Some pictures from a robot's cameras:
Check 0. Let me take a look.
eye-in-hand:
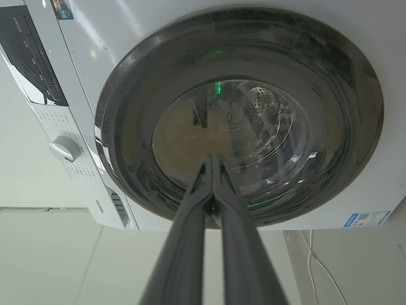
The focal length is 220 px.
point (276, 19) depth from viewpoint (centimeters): 26.5
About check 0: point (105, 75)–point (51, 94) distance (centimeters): 12.1
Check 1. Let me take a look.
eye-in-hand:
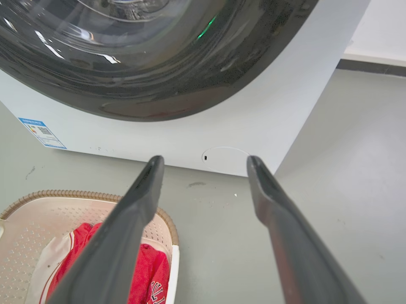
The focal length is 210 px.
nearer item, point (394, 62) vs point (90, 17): point (90, 17)
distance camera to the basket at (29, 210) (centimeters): 35.5
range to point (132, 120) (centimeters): 34.0
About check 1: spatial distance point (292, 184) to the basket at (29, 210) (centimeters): 56.7
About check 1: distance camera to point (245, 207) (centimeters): 49.6
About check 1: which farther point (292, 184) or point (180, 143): point (292, 184)
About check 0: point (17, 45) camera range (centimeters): 34.5
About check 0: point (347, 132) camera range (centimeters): 34.9
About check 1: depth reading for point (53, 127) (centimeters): 48.2
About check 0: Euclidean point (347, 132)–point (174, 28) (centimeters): 31.5
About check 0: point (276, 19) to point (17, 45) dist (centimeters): 40.3
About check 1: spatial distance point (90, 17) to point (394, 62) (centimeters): 105.1
